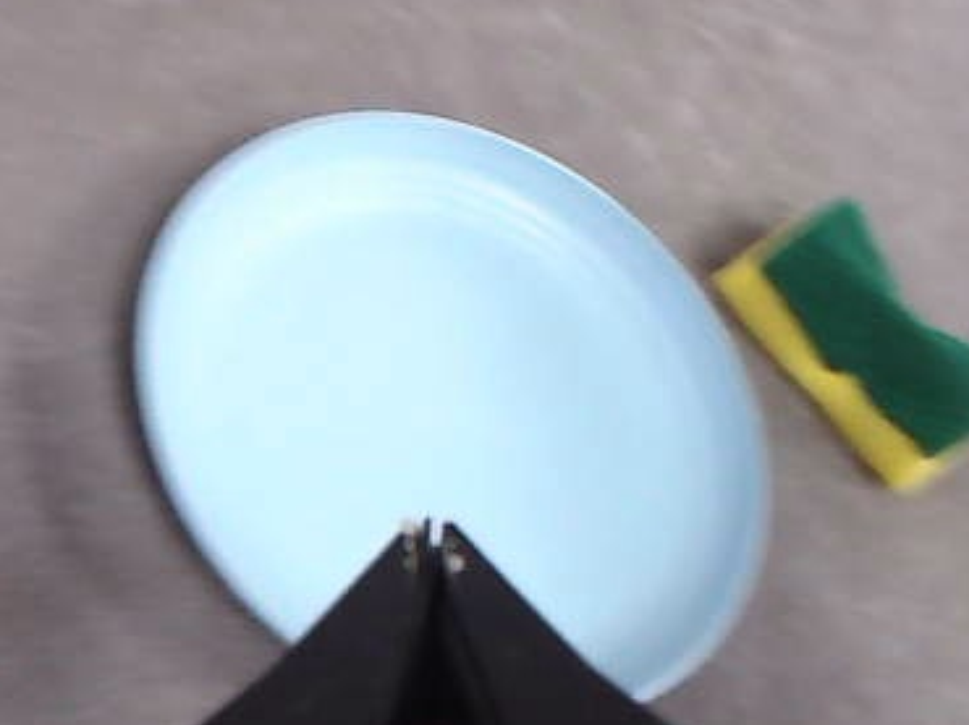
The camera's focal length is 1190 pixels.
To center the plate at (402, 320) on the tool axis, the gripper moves 0.4 in left and 2.3 in down.
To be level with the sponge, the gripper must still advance 11.3 in.
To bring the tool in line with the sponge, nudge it right.
